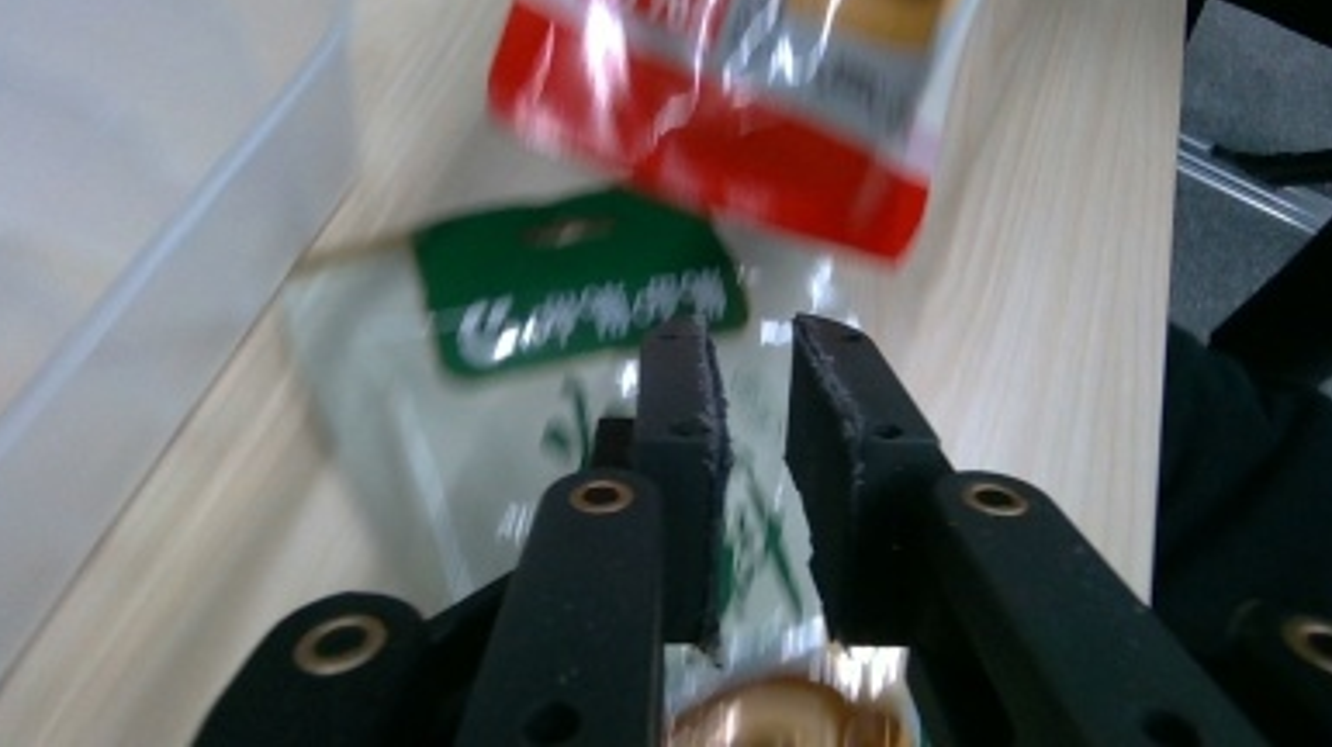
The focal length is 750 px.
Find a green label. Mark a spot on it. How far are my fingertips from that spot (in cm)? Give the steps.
Where the fingertips would meet: at (749, 382), depth ≈ 11.4 cm
Green label: at (579, 288), depth ≈ 17.3 cm
Forward = object depth − fingertip depth = 17.3 − 11.4 = 5.9 cm
Right of the fingertips ≈ -3.4 cm
Down from the fingertips ≈ -1.8 cm
Distance = √(forward² + right² + down²) = √(5.9² + (-3.4)² + (-1.8)²) = 7.0 cm
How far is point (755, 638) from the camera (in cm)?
14.2
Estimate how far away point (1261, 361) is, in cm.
38.6
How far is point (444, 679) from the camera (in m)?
0.061
